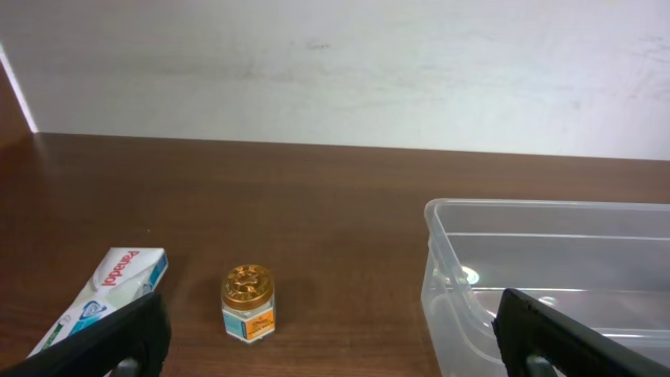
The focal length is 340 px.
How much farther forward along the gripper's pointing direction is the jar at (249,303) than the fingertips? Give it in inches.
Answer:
4.6 in
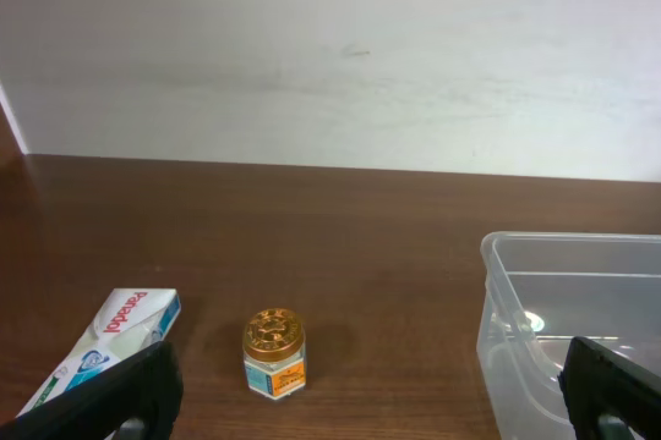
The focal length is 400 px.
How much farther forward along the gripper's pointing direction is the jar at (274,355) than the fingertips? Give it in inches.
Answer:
4.6 in
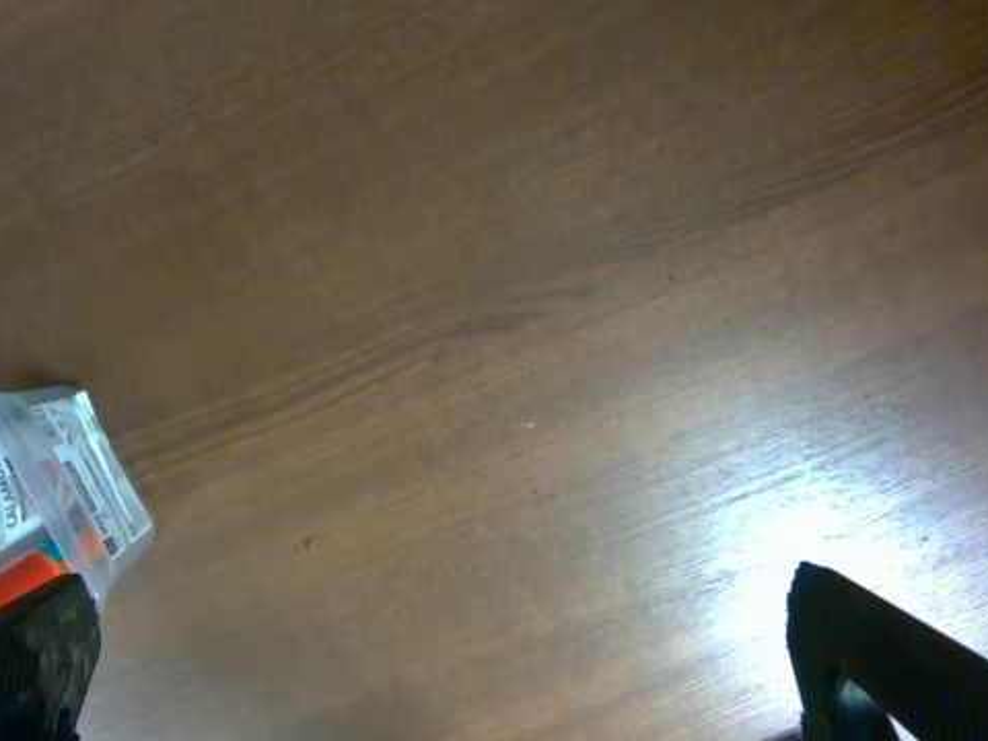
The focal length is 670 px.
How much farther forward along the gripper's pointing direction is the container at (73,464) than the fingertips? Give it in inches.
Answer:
9.0 in
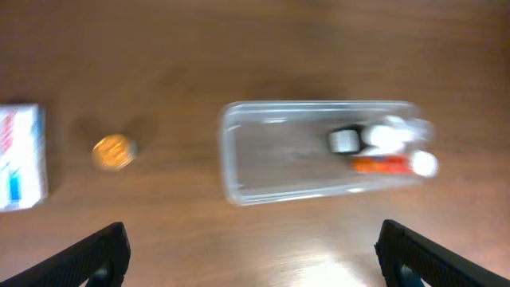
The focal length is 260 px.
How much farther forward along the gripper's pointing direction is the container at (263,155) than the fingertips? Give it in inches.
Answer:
12.5 in
